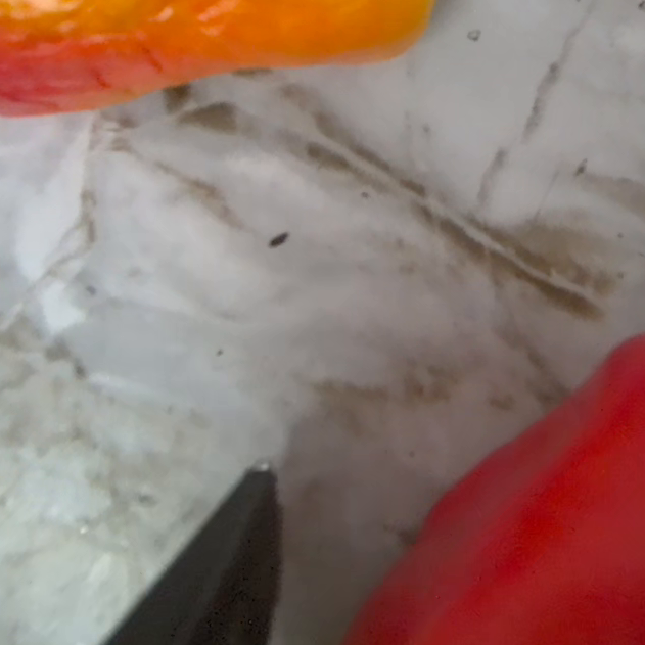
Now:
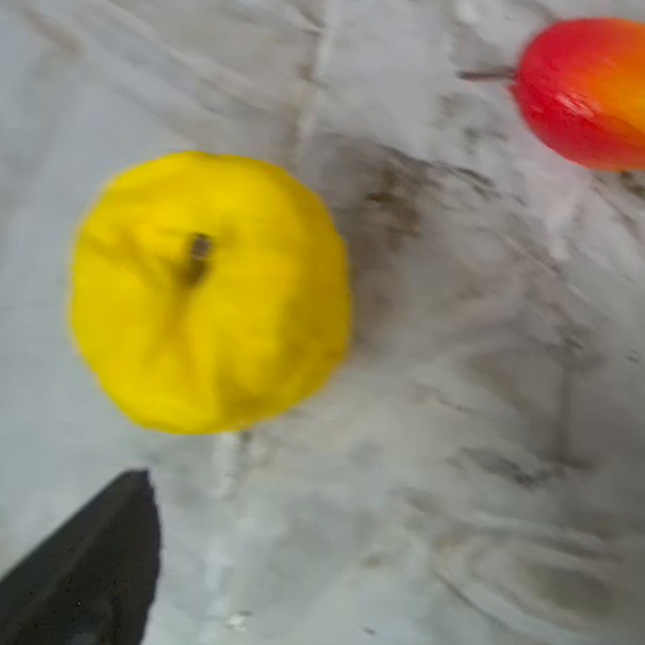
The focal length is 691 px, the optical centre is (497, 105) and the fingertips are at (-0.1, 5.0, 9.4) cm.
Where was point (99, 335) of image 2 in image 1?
out of view
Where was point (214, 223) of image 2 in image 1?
out of view
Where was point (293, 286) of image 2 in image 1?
out of view
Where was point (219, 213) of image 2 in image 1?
out of view
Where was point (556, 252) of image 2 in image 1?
[54, 317]
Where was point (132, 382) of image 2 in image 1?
out of view
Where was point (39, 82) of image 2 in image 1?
out of view
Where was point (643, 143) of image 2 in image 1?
[78, 45]
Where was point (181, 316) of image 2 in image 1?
out of view
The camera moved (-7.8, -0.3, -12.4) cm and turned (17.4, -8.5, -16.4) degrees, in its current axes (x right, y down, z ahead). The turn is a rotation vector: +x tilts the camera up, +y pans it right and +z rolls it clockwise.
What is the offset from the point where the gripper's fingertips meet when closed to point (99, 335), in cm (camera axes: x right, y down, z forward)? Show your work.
Match in image 1: out of view, so can't triangulate
Depth ≈ 14.9 cm
Right of the camera ≈ -8.6 cm
Down from the camera ≈ 4.7 cm
Offset = (right, down, depth) - fingertips = (-8.6, 4.7, 14.9) - (-0.1, 5.0, 9.4) = (-8.5, -0.3, 5.5) cm
Would closing now pinch that exact spot? no
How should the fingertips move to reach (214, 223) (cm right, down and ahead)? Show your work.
Match in image 1: out of view, so can't triangulate
Depth ≈ 15.7 cm
Right of the camera ≈ -6.4 cm
Down from the camera ≈ 2.5 cm
Offset = (right, down, depth) - fingertips = (-6.4, 2.5, 15.7) - (-0.1, 5.0, 9.4) = (-6.3, -2.5, 6.3) cm
Would closing now pinch that exact spot? no
